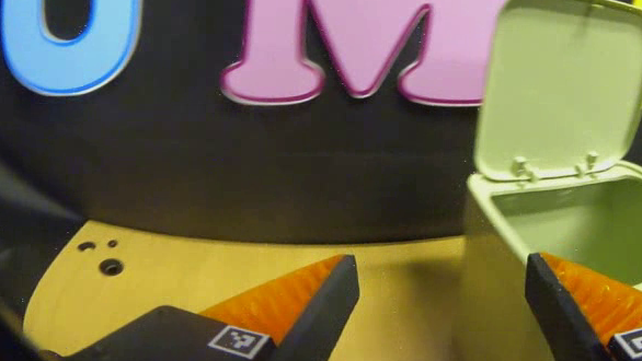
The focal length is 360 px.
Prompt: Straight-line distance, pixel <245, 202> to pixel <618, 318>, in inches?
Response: Measured in 3D, the distance from pixel <245, 202> to pixel <618, 318> is 19.5 in.

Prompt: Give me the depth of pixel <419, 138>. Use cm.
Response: The range from the camera to pixel <419, 138> is 43.9 cm.

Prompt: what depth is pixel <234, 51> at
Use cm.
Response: The distance from the camera to pixel <234, 51> is 37.5 cm.

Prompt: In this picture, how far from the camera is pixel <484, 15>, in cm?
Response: From the lens, pixel <484, 15> is about 32.5 cm away.

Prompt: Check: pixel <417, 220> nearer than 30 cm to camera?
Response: No

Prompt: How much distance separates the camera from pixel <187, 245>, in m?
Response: Relative to the camera, pixel <187, 245> sits at a depth of 0.646 m.

